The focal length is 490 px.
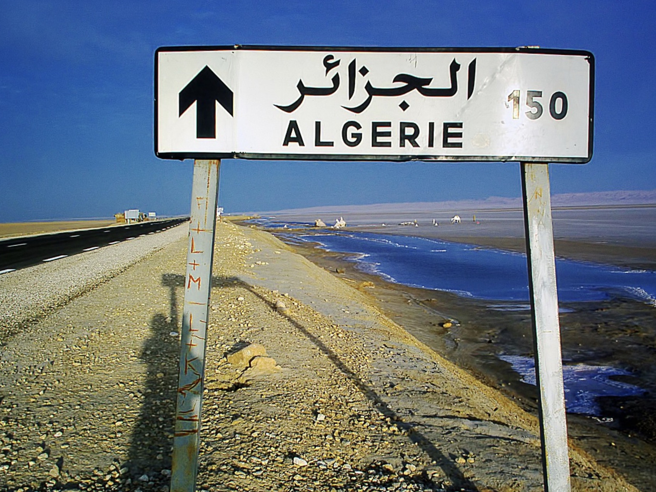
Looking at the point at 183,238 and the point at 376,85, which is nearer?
the point at 376,85

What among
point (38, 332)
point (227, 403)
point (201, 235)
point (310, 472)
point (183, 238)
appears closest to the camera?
point (201, 235)

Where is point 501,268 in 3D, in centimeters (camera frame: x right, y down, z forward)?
(707, 92, 2020)

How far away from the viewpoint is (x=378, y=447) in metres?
3.56

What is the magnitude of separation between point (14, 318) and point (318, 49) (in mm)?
6906

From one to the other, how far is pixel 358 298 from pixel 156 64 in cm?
1049

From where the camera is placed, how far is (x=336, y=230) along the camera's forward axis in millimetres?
57660

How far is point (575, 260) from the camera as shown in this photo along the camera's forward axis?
22619 millimetres

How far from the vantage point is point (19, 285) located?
1009 centimetres

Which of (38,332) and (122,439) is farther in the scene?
(38,332)

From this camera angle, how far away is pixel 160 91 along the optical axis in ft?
7.08

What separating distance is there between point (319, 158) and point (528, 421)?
4437 mm

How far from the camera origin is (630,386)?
6890 mm

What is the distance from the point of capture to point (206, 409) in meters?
3.93

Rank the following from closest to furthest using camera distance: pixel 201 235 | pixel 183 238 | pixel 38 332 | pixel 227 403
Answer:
pixel 201 235 → pixel 227 403 → pixel 38 332 → pixel 183 238

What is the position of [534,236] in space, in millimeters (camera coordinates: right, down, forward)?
(918, -40, 2197)

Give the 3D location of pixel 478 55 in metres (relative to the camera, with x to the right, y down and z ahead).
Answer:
(0.67, -0.84, 2.19)

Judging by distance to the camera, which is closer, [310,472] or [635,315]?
[310,472]

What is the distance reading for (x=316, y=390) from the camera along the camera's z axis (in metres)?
4.56

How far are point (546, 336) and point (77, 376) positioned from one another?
421 cm

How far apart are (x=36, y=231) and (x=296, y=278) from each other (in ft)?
122

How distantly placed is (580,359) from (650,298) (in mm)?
6774

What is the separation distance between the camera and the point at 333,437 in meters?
3.64
